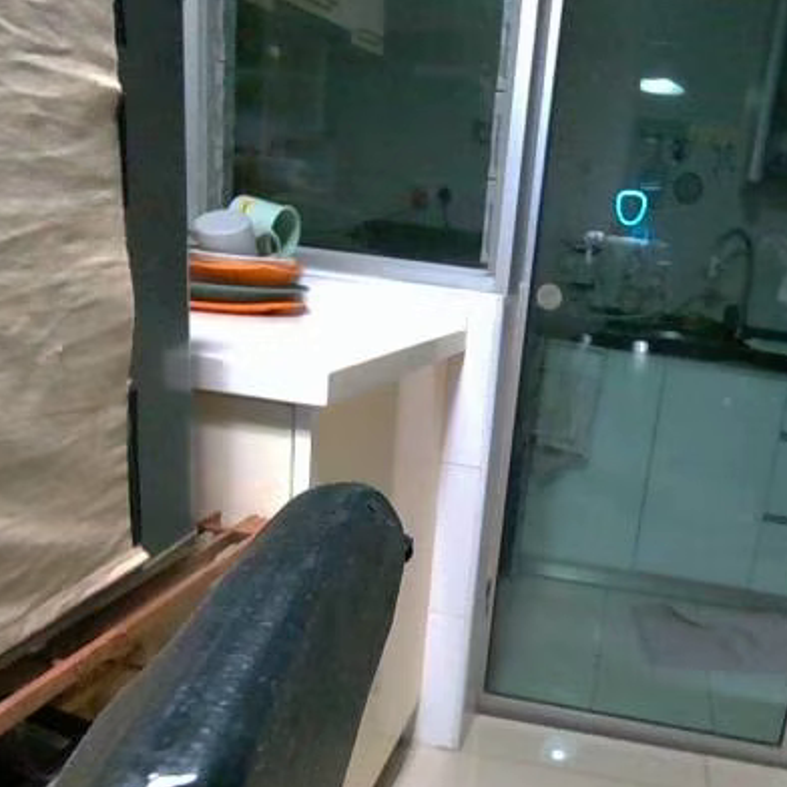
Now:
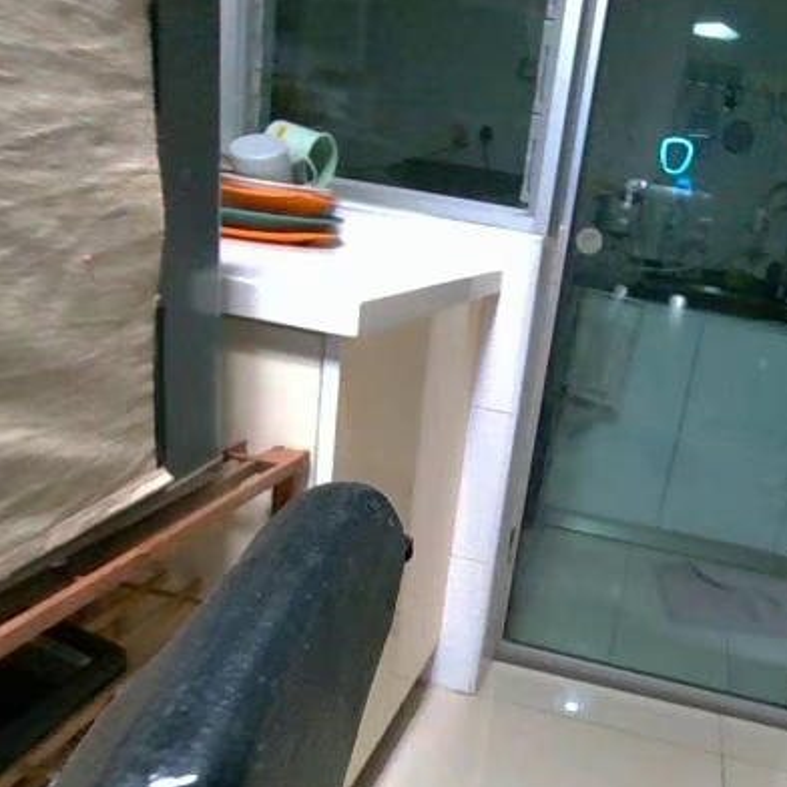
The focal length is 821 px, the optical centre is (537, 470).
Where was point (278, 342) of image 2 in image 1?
[248, 414]
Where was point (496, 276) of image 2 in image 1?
[461, 335]
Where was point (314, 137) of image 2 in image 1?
[276, 211]
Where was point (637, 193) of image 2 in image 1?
[595, 245]
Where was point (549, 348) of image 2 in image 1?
[515, 401]
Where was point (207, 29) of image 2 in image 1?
[171, 124]
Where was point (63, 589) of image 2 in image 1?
[42, 674]
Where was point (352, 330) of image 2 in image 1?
[321, 399]
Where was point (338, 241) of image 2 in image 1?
[304, 309]
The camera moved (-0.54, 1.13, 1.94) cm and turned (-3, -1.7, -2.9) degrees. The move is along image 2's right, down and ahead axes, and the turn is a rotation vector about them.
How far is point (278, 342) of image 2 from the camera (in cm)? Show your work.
Same point in image 1: (248, 414)
Lens distortion: small
Without the rotation = (248, 414) rotated by (3, 1.7, 2.9) degrees = (278, 357)
Shift in y = 357 - 342 = 15 px
Pixels from centre = 357 - 470 = -113 px
Depth = (focal length * move down - pixels from centre * move ahead) / shift = (821 * 1.13 - (-113) * 1.94) / 15 = (927.73 - (-219.22)) / 15 = 1146.95 / 15 = 76.5 cm
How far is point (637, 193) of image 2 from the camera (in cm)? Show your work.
Same point in image 1: (595, 245)
Lens distortion: small
Without the rotation = (595, 245) rotated by (3, 1.7, 2.9) degrees = (633, 201)
Shift in y = 201 - 193 = 8 px, too small to triangulate
Estimated depth ~ 119.5 cm
